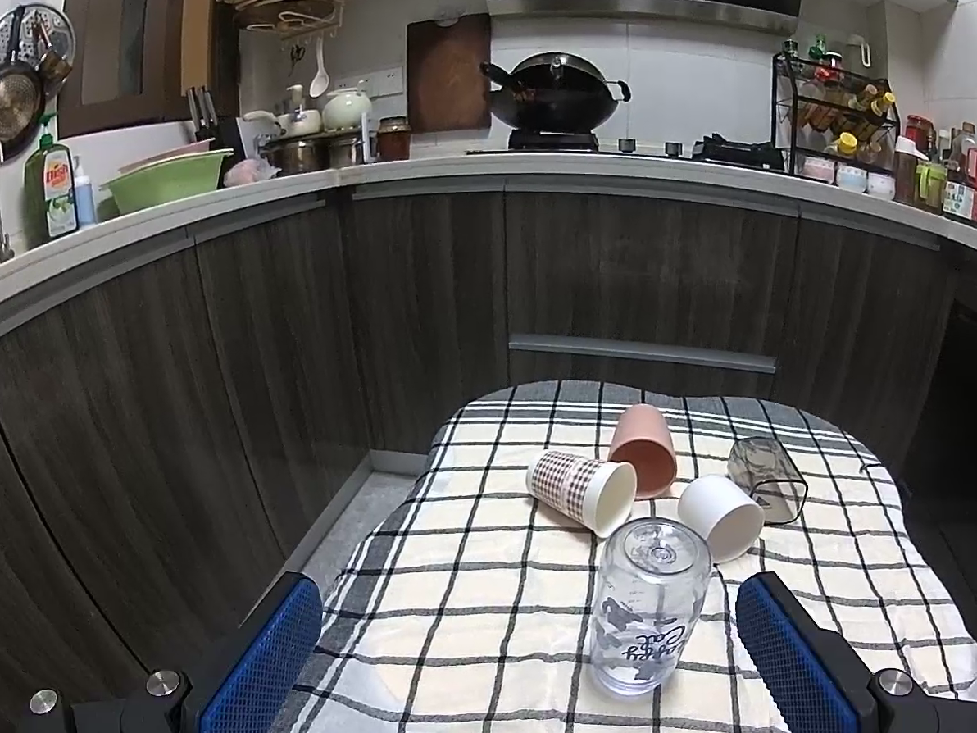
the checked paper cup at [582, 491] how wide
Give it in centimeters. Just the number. 6.1
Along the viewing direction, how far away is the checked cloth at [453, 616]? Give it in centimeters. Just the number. 38.8
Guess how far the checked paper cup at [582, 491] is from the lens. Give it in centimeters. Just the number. 44.9
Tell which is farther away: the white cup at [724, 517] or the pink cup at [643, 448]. pink cup
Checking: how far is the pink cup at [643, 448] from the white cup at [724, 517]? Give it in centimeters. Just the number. 12.4
